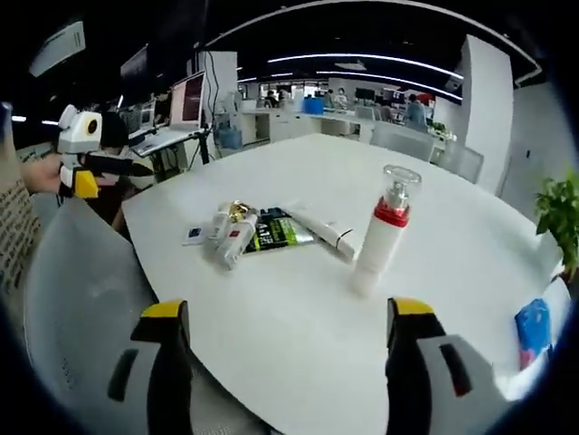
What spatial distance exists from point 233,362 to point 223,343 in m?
0.026

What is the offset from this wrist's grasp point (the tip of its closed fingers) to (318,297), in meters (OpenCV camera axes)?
(0.029, 0.050, 0.102)

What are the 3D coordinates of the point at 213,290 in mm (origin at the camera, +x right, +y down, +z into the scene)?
(-101, 101, 235)

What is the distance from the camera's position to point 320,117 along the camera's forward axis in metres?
2.444

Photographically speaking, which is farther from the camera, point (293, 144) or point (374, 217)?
point (293, 144)

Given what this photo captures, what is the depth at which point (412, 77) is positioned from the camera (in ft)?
11.402

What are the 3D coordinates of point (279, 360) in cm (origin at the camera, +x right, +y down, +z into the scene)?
(-0.9, 15.3, 16.1)

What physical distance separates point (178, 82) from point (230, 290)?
3.052 ft

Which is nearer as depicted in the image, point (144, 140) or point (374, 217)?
point (374, 217)

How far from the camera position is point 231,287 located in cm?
24.1

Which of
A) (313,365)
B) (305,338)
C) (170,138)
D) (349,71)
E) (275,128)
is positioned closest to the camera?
(313,365)

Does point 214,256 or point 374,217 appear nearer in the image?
point 374,217

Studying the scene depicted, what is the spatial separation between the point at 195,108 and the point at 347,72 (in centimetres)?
580.3

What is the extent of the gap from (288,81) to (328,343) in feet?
20.276

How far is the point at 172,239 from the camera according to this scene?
1.039 feet

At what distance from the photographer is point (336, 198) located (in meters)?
0.445

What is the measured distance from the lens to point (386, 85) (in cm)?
400.0

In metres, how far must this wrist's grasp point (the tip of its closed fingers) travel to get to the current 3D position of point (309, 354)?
0.102

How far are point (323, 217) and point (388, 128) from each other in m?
1.097

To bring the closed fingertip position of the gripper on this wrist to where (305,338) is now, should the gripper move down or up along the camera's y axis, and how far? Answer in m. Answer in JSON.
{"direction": "down", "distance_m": 0.082}

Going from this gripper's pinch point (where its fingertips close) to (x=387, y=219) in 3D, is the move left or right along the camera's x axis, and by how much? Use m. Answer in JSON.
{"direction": "right", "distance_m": 0.086}

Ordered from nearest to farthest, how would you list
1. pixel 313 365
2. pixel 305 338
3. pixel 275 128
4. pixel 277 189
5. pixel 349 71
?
pixel 313 365 < pixel 305 338 < pixel 277 189 < pixel 275 128 < pixel 349 71

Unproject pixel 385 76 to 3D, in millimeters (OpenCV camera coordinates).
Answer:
(2900, -4140, 3915)

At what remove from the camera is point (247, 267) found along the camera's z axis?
272 millimetres

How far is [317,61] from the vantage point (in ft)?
13.374

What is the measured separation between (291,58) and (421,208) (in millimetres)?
5612

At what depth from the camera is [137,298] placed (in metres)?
0.203
